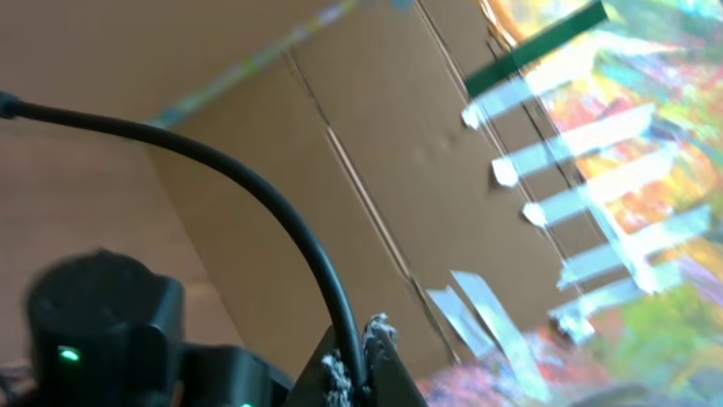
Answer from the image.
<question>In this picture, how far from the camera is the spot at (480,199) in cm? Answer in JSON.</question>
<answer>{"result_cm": 95}</answer>
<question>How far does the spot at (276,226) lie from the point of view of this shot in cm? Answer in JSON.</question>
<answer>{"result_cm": 105}</answer>
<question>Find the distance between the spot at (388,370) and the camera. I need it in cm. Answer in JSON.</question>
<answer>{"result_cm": 7}</answer>
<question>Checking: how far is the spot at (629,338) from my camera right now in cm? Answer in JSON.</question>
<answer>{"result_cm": 91}</answer>
